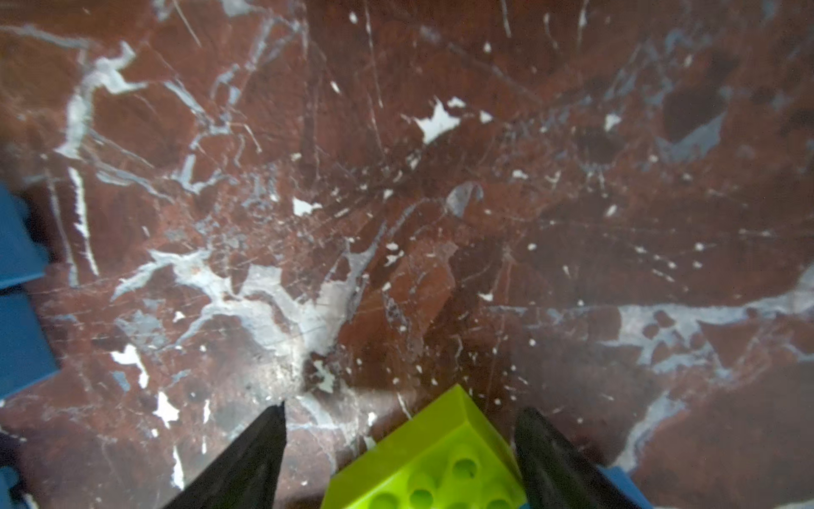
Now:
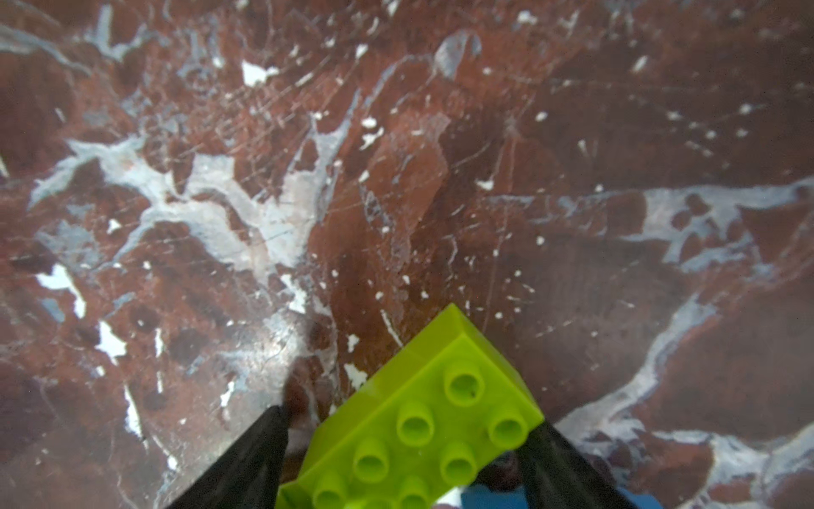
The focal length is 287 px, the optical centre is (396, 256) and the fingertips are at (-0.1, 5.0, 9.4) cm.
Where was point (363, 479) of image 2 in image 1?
out of view
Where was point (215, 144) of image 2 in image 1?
[267, 257]
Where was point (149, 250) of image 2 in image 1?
[206, 336]
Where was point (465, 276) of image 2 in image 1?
[469, 368]
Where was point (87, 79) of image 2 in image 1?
[170, 206]
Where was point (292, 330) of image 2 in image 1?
[321, 406]
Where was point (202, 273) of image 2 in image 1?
[248, 356]
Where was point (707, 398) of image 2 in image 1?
[682, 480]
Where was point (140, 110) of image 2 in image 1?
[210, 230]
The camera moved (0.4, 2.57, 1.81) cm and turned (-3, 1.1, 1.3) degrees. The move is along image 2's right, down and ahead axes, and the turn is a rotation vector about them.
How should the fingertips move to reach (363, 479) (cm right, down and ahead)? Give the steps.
Same point in image 1: out of view, so can't triangulate
Estimated depth: about 7.5 cm
Right of the camera: about -0.9 cm
Down from the camera: about 5.5 cm
Offset = (right, down, depth) - fingertips = (-0.9, 5.5, 7.5) - (-0.1, 5.0, 9.4) = (-0.8, 0.5, -1.9) cm
Between the fingers? yes
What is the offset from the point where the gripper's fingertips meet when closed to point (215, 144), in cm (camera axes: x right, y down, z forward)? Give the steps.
Same point in image 1: (267, 257)
Lens distortion: small
Without the rotation = (267, 257) rotated by (3, -1.1, -1.3) degrees = (260, 245)
Shift in y = 245 - 144 = 101 px
Pixels from centre = 245 - 256 = -11 px
Depth = (focal length * move down - pixels from centre * move ahead) / shift = (287 * 2.57 - (-11) * 1.81) / 101 = (737.59 - (-19.91)) / 101 = 757.5 / 101 = 7.5 cm
Right of the camera = (x - centre x) * depth / focal length = (215 - 396) * 7.5 / 287 = -4.7 cm
Down from the camera = (y - centre y) * depth / focal length = (144 - 256) * 7.5 / 287 = -2.9 cm
Offset = (right, down, depth) - fingertips = (-4.7, -2.9, 7.5) - (-0.1, 5.0, 9.4) = (-4.6, -7.9, -1.9) cm
Between the fingers? no
